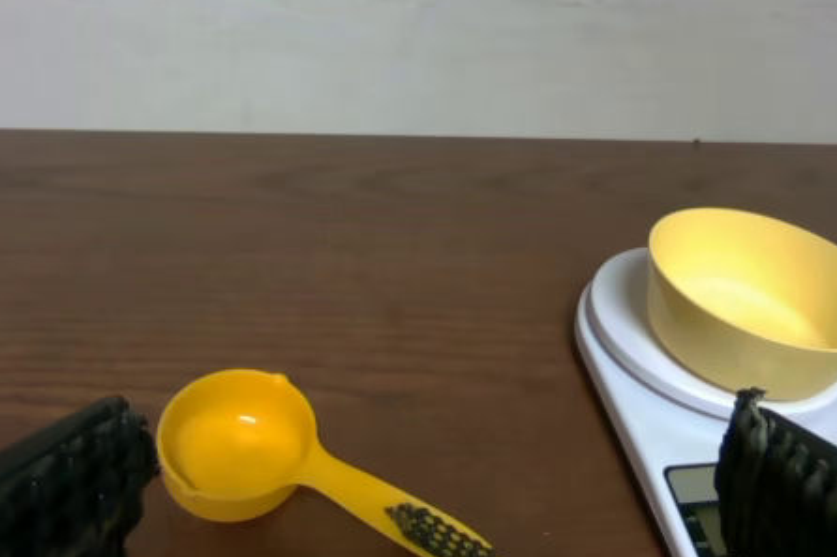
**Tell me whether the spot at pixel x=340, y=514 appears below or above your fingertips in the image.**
In the image, the spot at pixel x=340, y=514 is below the fingertips.

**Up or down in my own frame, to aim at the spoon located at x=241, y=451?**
Shift down.

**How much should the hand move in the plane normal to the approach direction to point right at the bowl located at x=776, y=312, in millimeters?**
You'd move 189 mm right and 122 mm down.

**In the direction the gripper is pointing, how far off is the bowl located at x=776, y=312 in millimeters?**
215 mm more.

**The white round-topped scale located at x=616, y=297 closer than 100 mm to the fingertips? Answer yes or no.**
No

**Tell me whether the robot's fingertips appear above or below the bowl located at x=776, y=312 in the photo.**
The robot's fingertips appear below the bowl located at x=776, y=312 in the photo.

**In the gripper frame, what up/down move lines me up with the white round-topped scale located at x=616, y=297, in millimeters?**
Shift 120 mm down.

